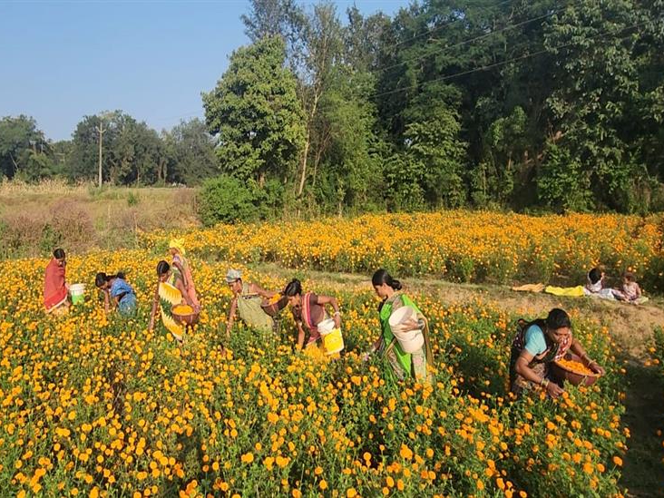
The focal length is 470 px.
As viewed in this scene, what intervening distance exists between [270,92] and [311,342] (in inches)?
567

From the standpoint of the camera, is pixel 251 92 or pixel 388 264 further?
pixel 251 92

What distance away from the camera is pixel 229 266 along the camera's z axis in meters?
10.1

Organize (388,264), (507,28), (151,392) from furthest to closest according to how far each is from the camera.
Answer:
(507,28)
(388,264)
(151,392)

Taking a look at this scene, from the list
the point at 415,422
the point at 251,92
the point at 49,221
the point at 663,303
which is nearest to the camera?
the point at 415,422

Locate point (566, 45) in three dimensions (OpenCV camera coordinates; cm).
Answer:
(886, -768, 1761)

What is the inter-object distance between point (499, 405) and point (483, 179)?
1964 cm

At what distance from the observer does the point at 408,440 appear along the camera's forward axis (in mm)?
3185

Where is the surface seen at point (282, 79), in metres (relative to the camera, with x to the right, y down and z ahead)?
(-1.86, -6.37, 17.48)

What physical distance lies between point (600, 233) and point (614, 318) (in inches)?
179

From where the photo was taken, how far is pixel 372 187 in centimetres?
2343

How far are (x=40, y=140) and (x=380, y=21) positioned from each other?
37.7m

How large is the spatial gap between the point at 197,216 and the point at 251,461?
15.9 meters

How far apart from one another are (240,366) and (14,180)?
97.2ft

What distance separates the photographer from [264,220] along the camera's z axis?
1821 centimetres

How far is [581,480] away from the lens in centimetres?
258

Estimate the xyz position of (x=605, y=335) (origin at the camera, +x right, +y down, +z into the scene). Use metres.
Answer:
(3.24, 1.02, 5.52)

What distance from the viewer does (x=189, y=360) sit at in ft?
15.2

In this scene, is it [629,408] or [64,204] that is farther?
[64,204]

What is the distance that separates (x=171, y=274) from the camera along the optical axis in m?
5.34

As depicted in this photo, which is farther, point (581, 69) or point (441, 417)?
point (581, 69)

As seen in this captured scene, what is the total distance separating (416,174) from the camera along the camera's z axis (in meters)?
22.6

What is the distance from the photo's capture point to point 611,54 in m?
16.5
